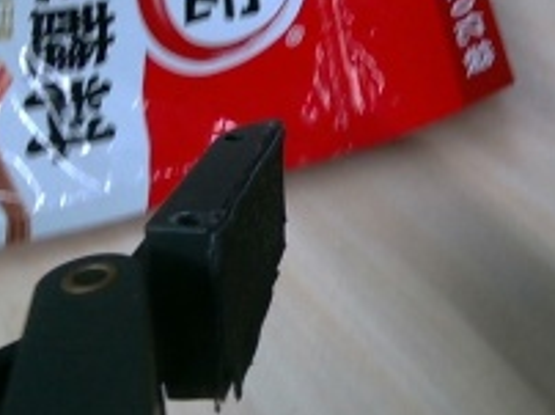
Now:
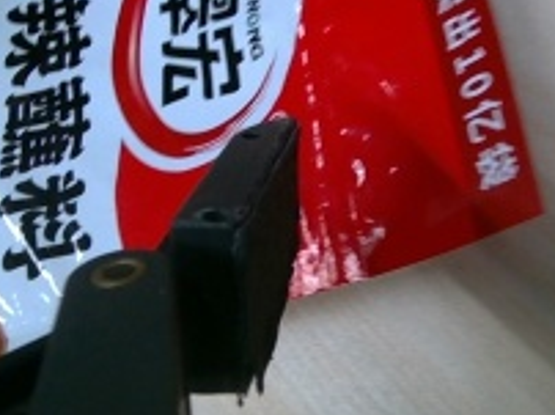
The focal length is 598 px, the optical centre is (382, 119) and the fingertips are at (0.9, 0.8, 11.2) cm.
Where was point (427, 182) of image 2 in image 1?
[423, 75]
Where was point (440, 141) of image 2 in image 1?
[436, 48]
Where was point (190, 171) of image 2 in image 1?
[214, 76]
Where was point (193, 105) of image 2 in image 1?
[215, 25]
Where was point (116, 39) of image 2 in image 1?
out of view
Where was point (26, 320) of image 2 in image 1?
[49, 202]
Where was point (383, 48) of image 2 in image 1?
out of view
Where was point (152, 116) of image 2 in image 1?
[176, 32]
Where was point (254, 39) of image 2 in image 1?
out of view
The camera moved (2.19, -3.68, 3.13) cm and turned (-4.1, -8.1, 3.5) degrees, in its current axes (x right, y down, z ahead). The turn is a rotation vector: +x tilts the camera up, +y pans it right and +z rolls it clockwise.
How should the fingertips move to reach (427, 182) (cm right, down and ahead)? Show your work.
Match in image 1: (423, 75)
Lens distortion: small
Corrected for the turn = (423, 75) rotated by (4.1, 8.1, -3.5) degrees = (506, 25)
Disparity in y = 25 - 182 = -157 px
Pixels from centre = 25 - 119 = -94 px
Depth = (focal length * move down - pixels from centre * move ahead) / disparity = (598 * (-3.68) - (-94) * 3.13) / (-157) = (-2200.64 - (-294.22)) / (-157) = -1906.42 / (-157) = 12.1 cm
Right of the camera = (x - centre x) * depth / focal length = (427 - 382) * 12.1 / 598 = 0.9 cm
Down from the camera = (y - centre y) * depth / focal length = (182 - 119) * 12.1 / 598 = 1.3 cm
From the fingertips = (right, down, depth) - fingertips = (0.9, 1.3, 12.1) - (0.9, 0.8, 11.2) = (0.0, 0.5, 0.9) cm
Between the fingers? maybe
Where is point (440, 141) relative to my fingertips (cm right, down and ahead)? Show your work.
Match in image 1: (436, 48)
Lens distortion: small
Corrected for the turn = (436, 48) rotated by (4.1, 8.1, -3.5) degrees = (518, -4)
Disparity in y = -4 - 141 = -145 px
Pixels from centre = -4 - 119 = -123 px
Depth = (focal length * move down - pixels from centre * move ahead) / disparity = (598 * (-3.68) - (-123) * 3.13) / (-145) = (-2200.64 - (-384.99)) / (-145) = -1815.65 / (-145) = 12.5 cm
Right of the camera = (x - centre x) * depth / focal length = (440 - 382) * 12.5 / 598 = 1.2 cm
Down from the camera = (y - centre y) * depth / focal length = (141 - 119) * 12.5 / 598 = 0.5 cm
From the fingertips = (right, down, depth) - fingertips = (1.2, 0.5, 12.5) - (0.9, 0.8, 11.2) = (0.3, -0.3, 1.3) cm
Between the fingers? maybe
